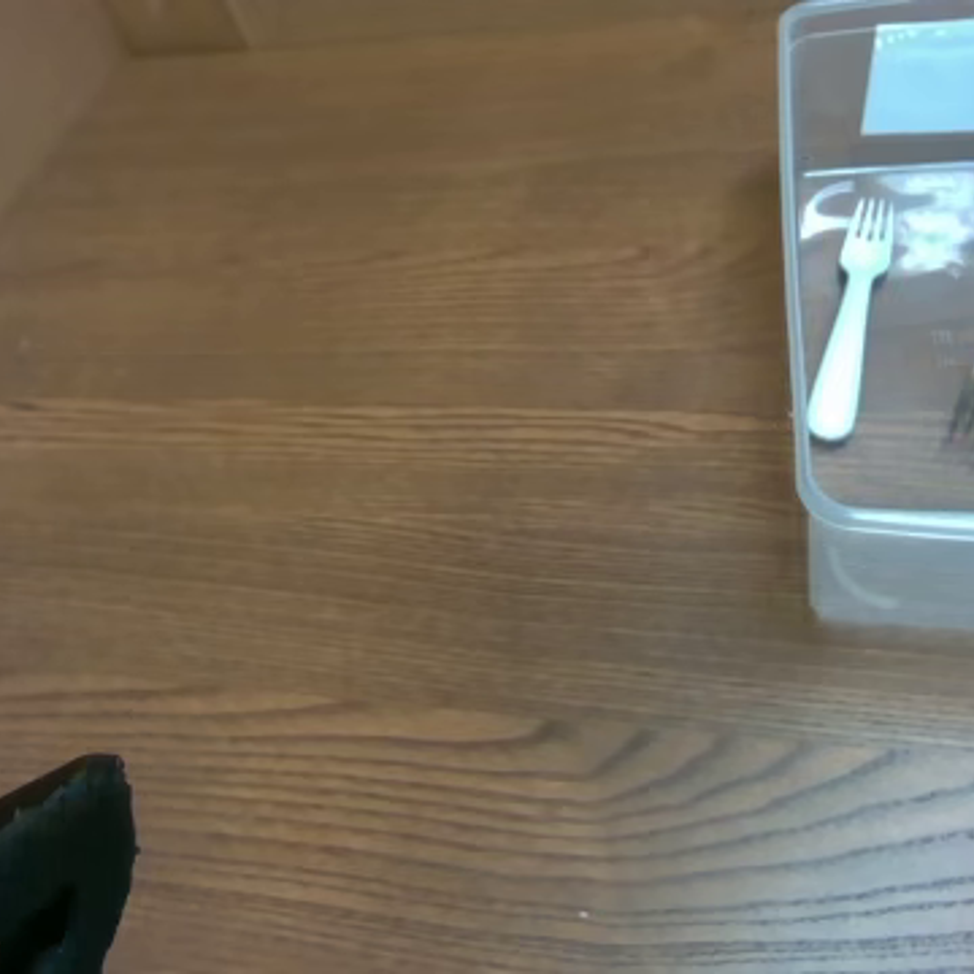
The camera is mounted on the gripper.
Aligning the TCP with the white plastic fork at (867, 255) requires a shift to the right.
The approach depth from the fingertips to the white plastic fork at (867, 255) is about 39.9 centimetres.
